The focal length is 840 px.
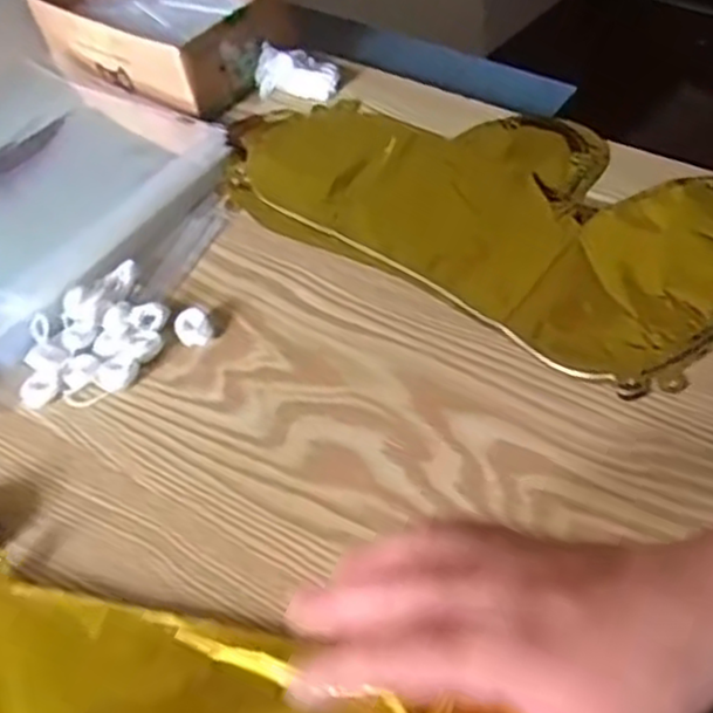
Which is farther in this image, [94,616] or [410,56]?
[410,56]

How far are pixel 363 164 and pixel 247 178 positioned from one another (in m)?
0.088

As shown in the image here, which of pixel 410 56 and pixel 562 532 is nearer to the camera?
pixel 562 532

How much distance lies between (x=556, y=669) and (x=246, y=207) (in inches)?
17.62

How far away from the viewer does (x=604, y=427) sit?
0.467 metres

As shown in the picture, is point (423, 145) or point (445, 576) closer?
point (445, 576)

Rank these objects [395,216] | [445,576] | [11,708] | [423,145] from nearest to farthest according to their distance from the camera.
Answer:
1. [445,576]
2. [11,708]
3. [395,216]
4. [423,145]

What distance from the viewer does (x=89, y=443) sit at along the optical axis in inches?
20.67

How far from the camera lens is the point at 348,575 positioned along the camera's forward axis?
34.2 centimetres

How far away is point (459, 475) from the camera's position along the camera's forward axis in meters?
0.466

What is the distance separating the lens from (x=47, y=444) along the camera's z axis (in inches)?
20.82

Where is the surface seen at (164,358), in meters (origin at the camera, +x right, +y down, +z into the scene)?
(-0.113, -0.001, 0.557)

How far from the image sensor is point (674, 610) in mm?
276

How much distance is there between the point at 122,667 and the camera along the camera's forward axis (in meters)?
0.426

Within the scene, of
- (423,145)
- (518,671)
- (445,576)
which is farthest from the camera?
(423,145)

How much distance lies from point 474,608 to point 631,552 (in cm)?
6.0

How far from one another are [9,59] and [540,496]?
1.971ft

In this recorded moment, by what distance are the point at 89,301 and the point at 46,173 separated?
15.1 centimetres

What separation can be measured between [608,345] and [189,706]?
0.955 feet

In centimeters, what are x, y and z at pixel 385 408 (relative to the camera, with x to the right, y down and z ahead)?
(2.2, 2.9, 50.7)

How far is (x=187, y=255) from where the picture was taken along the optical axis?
618 millimetres

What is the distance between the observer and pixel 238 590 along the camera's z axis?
447 millimetres

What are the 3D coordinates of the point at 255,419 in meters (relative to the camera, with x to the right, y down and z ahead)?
(-0.053, 0.035, 0.516)
